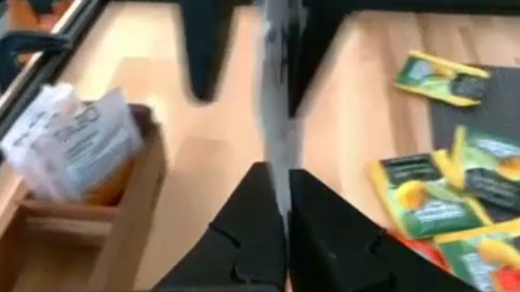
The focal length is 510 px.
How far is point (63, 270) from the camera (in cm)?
32.9
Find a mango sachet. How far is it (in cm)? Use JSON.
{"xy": [451, 82], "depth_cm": 46.9}
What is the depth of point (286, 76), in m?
0.097
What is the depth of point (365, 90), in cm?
47.1
